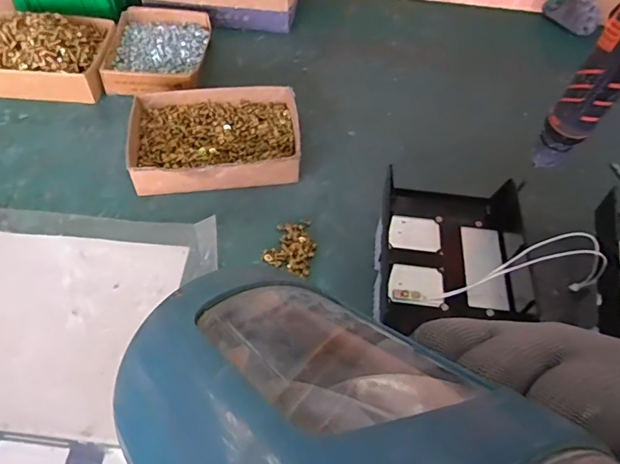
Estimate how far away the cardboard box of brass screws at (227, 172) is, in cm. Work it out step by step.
Edges: (125, 146), (300, 132)
Physical size: about 23.3 cm
Size in the image = sqrt((300 - 125)^2 + (146 - 132)^2) = 176 px
Focal length: about 480 px
Distance from the camera = focal length * physical size / size in the image = 480 * 23.3 / 176 = 63.5 cm
